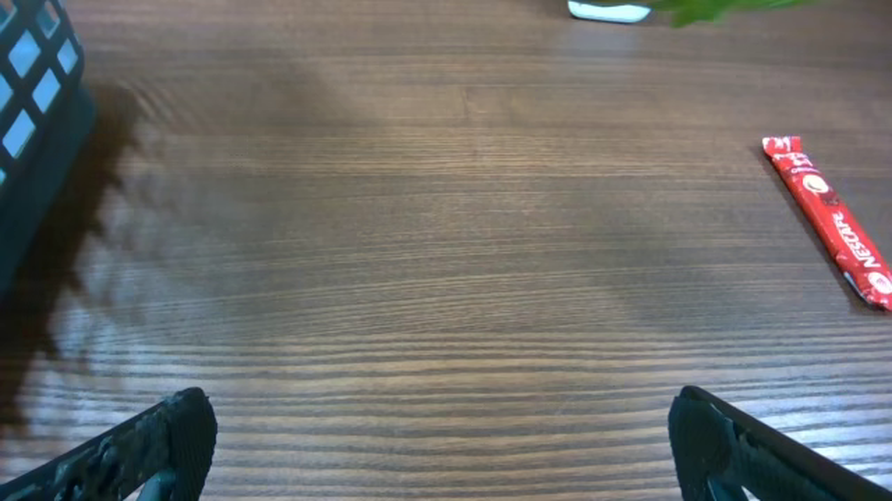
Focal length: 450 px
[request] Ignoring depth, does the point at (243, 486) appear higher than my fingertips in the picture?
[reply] No.
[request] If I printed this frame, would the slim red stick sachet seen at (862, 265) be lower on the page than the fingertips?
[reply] No.
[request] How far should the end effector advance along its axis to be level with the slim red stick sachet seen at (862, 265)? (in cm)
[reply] Something like 19.3 centimeters.
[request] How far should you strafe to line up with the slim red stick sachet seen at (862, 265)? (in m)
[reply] It's 0.276 meters right.
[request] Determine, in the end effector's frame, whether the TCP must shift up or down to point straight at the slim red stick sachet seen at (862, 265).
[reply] Shift down.
